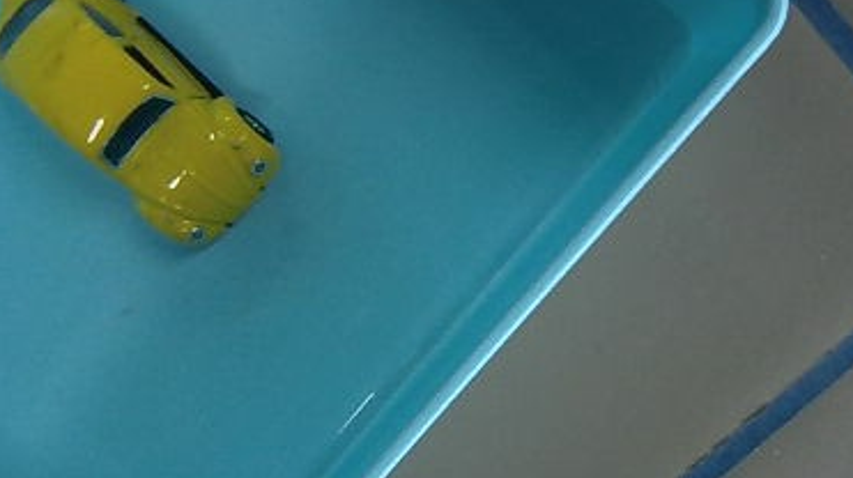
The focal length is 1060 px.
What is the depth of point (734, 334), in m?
0.39
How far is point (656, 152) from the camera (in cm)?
27.8
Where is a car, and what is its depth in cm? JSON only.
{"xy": [67, 44], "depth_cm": 33.2}
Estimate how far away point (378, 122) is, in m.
0.37
